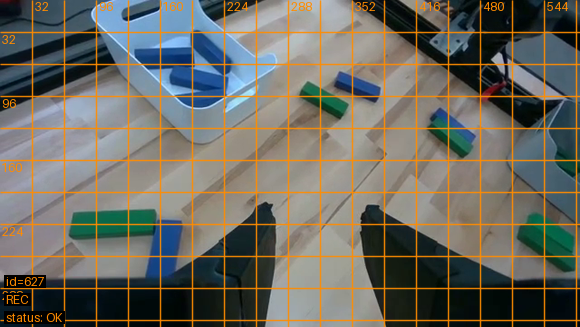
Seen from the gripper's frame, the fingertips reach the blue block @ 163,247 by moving 13.9 centimetres left, 12.0 centimetres down and 14.9 centimetres forward.
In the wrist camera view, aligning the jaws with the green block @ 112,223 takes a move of 19.1 centimetres left and 9.8 centimetres down.
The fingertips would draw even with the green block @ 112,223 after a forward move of 15.8 centimetres.
